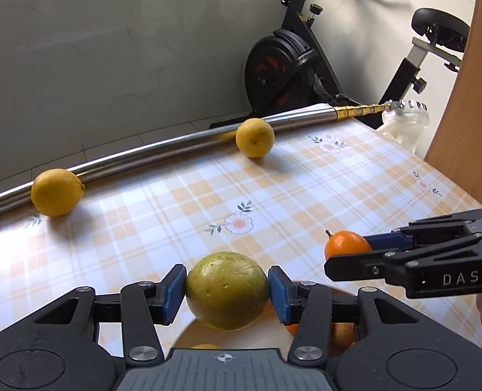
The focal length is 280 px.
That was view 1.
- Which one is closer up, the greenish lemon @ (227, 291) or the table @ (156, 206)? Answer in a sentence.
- The greenish lemon is in front.
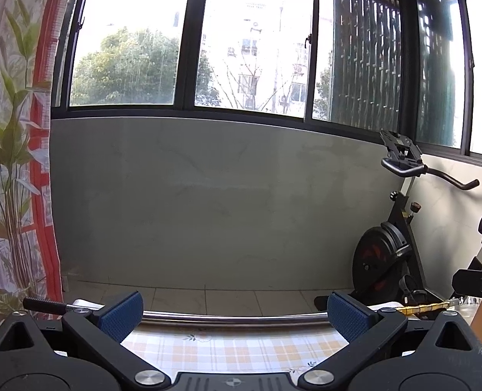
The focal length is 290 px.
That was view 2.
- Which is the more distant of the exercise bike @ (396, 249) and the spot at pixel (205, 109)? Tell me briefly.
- The spot at pixel (205, 109).
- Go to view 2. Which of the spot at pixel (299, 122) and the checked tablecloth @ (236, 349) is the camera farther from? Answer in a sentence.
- That would be the spot at pixel (299, 122).
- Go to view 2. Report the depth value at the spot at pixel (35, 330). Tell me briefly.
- Estimated at 6.7 cm.
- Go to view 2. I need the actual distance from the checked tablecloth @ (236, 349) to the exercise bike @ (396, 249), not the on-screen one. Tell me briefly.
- 105.5 cm
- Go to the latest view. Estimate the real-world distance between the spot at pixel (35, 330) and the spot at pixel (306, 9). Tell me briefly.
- Looks like 198.3 cm.
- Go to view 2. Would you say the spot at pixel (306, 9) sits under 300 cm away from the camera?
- yes
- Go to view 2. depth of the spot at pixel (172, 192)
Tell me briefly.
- 152.5 cm or so.
